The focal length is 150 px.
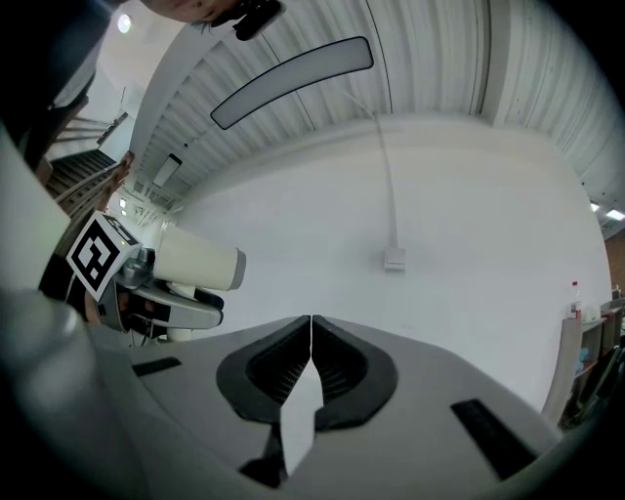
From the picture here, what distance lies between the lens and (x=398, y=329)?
469mm

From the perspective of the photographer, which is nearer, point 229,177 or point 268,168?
point 268,168

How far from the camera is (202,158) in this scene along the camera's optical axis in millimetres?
1665

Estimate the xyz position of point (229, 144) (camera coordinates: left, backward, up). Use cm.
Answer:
(102.8, -143.9, 126.6)

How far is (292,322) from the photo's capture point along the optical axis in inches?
3.77

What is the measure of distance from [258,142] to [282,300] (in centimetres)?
169.9

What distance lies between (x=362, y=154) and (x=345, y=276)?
775mm

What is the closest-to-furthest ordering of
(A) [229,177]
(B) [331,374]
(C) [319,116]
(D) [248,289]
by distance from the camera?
1. (B) [331,374]
2. (D) [248,289]
3. (C) [319,116]
4. (A) [229,177]

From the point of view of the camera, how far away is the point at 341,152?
917 mm

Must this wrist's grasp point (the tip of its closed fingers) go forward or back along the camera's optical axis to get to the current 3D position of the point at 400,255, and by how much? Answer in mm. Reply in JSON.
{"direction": "forward", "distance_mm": 415}

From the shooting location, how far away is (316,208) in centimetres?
82.1

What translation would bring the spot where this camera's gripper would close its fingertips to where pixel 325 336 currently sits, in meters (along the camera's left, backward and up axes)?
(-0.015, 0.021, -0.003)

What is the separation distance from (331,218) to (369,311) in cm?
47.8

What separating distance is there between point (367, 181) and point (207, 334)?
1.461 m

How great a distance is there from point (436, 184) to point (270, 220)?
977 mm

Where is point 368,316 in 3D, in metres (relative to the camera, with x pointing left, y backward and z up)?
(-0.217, -0.531, -0.272)

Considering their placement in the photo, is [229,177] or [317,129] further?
[229,177]

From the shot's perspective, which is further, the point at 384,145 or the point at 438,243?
the point at 384,145

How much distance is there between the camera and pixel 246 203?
1.152 meters

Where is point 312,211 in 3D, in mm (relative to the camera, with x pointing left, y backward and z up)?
(2, -824, 207)

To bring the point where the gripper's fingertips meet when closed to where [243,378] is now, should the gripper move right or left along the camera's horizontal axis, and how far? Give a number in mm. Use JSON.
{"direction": "left", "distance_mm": 19}

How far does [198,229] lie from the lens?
1.433m

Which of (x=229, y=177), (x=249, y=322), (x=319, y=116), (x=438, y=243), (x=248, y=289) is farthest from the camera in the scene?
(x=229, y=177)

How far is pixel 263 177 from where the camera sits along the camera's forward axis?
1.198m

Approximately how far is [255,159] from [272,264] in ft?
4.286

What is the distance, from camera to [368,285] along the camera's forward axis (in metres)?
0.574

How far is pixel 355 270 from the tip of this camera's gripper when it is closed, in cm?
54.7
